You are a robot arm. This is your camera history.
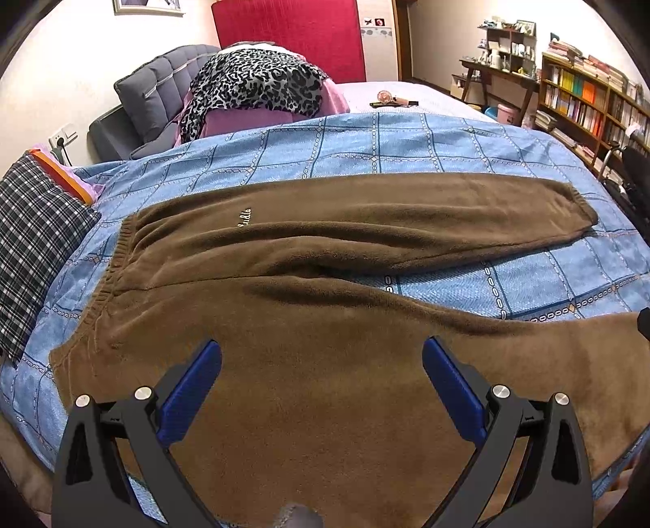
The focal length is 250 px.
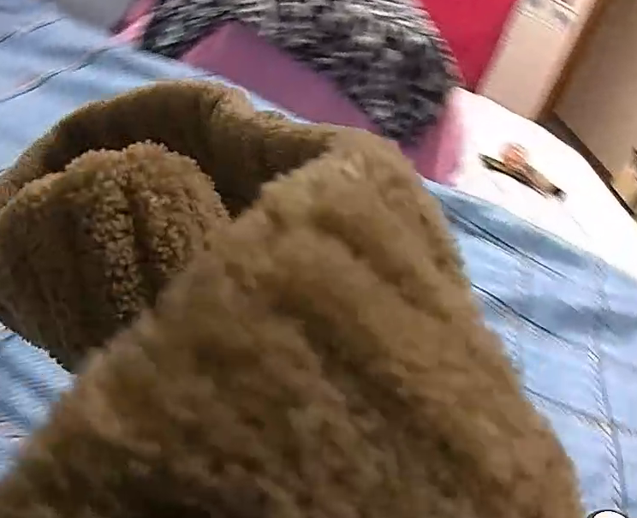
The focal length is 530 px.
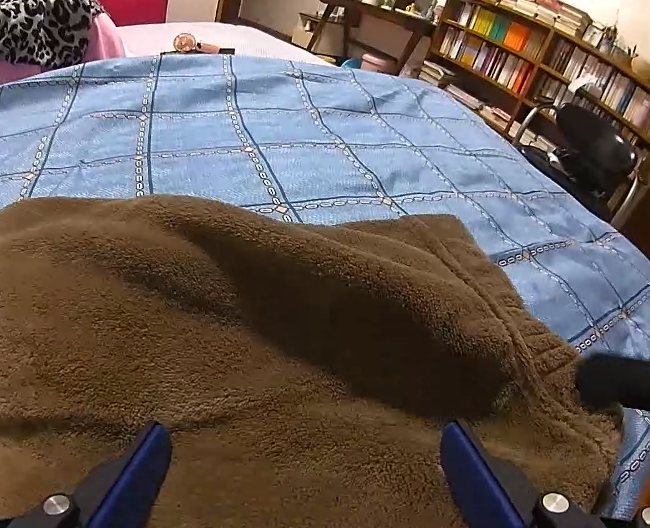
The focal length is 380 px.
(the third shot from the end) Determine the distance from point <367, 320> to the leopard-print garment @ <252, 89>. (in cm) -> 98.3 centimeters
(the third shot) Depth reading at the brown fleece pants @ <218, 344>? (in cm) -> 13.5 centimeters
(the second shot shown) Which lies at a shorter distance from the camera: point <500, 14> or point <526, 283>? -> point <526, 283>
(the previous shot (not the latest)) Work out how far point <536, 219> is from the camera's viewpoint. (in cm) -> 141.8 centimeters
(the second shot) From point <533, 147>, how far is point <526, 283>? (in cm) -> 174.4 centimeters
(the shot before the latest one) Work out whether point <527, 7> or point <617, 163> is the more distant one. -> point <617, 163>
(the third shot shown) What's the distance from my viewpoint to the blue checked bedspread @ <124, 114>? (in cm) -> 44.4 centimeters
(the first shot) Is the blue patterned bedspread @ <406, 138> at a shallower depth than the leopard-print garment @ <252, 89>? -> yes
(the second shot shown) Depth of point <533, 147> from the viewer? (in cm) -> 216.5 centimeters
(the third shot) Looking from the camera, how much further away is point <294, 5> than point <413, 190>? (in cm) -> 334.5 centimeters
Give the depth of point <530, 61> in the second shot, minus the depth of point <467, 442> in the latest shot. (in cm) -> 344.1 centimeters
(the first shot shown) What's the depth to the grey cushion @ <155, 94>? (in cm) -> 85.3 centimeters
